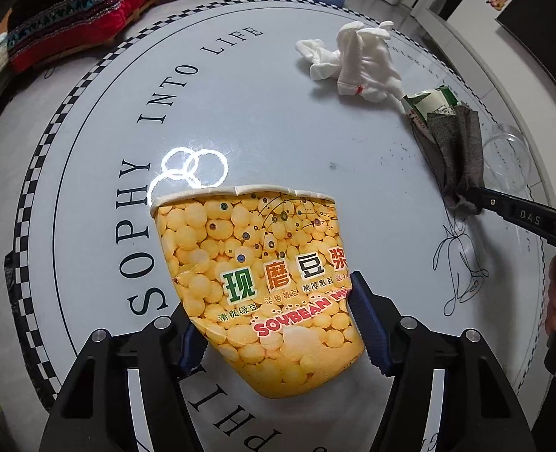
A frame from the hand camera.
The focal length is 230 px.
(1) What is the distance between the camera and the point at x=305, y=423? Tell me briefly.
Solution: About 101 mm from the camera.
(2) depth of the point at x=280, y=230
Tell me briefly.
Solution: Roughly 100 mm.
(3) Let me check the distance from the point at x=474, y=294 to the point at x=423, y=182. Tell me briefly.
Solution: ~119 mm
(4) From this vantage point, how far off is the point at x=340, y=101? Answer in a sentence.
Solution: It's roughly 179 mm from the lens.
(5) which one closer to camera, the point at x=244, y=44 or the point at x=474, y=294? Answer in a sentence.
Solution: It's the point at x=474, y=294.
